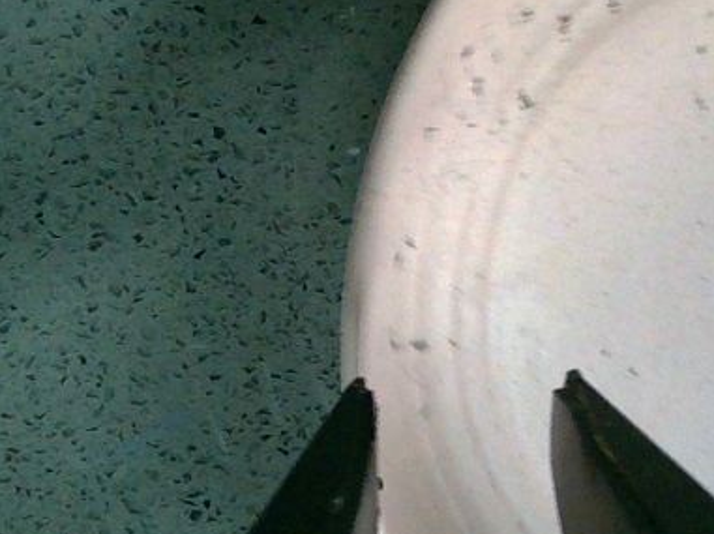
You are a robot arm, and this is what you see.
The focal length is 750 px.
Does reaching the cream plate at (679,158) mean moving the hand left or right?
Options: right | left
right
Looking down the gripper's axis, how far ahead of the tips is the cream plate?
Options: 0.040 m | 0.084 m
0.084 m
